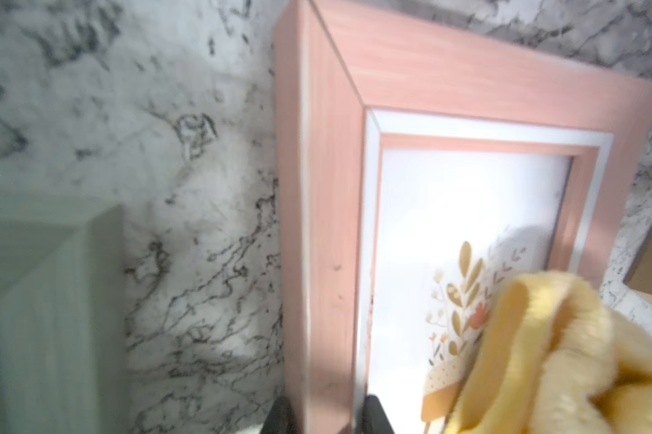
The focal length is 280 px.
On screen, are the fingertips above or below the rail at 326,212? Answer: Below.
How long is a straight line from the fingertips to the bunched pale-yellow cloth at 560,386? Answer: 7.9 cm.
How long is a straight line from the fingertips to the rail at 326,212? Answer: 6.7 cm.
